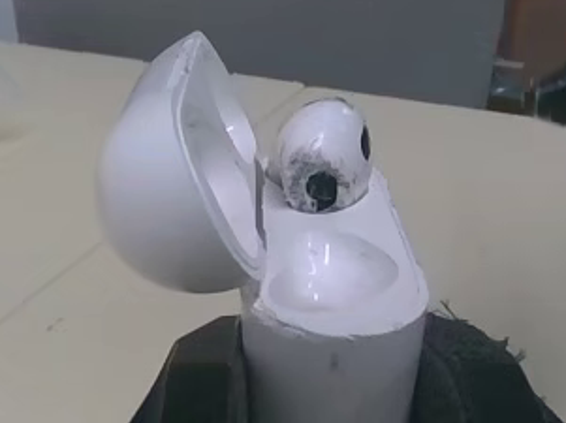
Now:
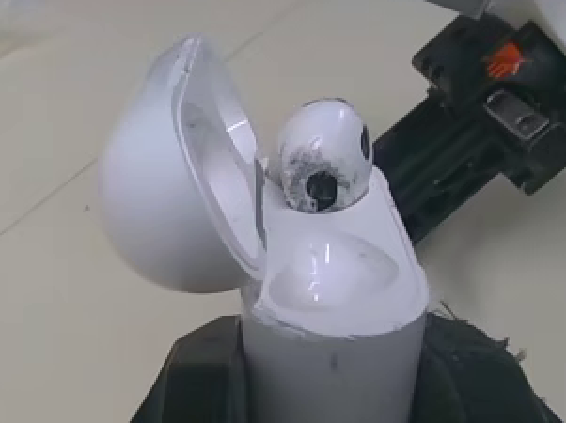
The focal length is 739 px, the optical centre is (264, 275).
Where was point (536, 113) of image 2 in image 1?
moved
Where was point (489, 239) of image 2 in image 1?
hidden
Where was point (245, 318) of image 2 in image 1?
on the gripper
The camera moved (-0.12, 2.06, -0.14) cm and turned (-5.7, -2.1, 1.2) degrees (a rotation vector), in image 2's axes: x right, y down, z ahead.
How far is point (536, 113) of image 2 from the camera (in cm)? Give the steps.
In image 1: it moved, so can't triangulate
Depth ≈ 22.3 cm
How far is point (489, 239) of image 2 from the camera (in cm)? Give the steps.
In image 1: hidden, so can't triangulate
Depth ≈ 28.6 cm
